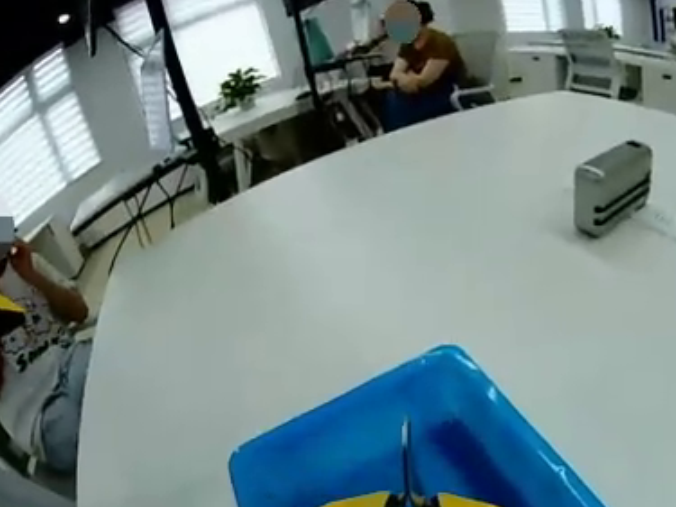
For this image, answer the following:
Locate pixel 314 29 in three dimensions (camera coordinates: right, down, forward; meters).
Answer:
(-0.157, -1.059, 1.581)

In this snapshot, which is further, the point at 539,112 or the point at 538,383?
the point at 539,112

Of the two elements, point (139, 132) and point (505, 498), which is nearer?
point (505, 498)

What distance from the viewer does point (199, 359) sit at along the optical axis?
30.4cm

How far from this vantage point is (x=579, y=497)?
8.9cm

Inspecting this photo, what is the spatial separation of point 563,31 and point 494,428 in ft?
9.80

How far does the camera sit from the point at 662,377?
15.4cm

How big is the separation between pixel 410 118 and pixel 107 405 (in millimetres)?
1772

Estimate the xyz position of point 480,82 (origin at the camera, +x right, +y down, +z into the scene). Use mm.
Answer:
(735, -981, 1860)

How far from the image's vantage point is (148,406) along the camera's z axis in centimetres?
27.3

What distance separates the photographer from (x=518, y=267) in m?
0.28

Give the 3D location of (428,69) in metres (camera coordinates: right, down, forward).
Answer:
(0.404, -0.935, 1.711)

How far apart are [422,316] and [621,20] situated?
23.551 feet

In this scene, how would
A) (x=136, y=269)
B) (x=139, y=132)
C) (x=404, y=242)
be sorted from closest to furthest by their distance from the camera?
(x=404, y=242), (x=136, y=269), (x=139, y=132)

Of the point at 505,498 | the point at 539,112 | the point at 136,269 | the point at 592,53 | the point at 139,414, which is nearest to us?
the point at 505,498

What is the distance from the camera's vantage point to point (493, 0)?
309.2cm

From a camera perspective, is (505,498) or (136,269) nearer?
(505,498)

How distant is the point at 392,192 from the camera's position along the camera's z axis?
476mm

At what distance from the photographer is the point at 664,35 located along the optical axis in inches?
157.30

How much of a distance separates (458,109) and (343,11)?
2.74 metres

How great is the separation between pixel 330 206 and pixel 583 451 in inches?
16.01

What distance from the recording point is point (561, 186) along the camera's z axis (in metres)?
0.38

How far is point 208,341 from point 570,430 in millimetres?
291
